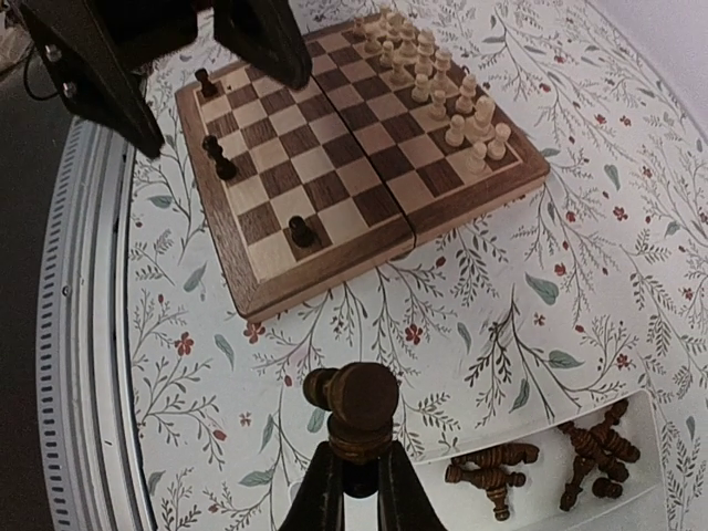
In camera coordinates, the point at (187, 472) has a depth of 244 mm.
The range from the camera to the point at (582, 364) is 255 mm.
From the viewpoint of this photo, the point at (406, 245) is 284 mm away.
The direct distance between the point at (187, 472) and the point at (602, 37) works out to 727 mm.
